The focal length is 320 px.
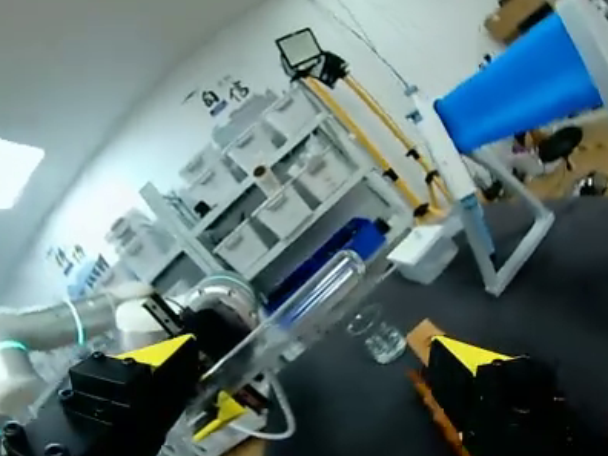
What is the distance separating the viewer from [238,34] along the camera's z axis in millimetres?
2374

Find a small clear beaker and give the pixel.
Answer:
[380, 333]

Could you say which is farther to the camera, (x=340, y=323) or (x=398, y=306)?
(x=340, y=323)

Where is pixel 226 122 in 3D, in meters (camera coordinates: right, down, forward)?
(-0.613, -0.831, 2.405)

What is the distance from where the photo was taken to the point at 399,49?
7.992 ft

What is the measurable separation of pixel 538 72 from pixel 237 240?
1.860 m

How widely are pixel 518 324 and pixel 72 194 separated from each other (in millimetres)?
3146

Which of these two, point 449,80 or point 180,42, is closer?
point 180,42

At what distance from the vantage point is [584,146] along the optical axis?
166.6cm

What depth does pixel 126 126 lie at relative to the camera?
7.774ft

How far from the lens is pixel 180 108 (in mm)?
2385

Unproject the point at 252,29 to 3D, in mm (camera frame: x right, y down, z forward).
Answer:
(-452, -1689, 2376)

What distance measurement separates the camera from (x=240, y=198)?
227.1cm

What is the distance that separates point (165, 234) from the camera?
2.230 m

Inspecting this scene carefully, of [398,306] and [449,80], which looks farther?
[449,80]

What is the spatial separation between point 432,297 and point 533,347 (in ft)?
0.918

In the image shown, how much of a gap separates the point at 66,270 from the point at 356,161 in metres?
2.731

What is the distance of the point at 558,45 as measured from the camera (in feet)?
0.473
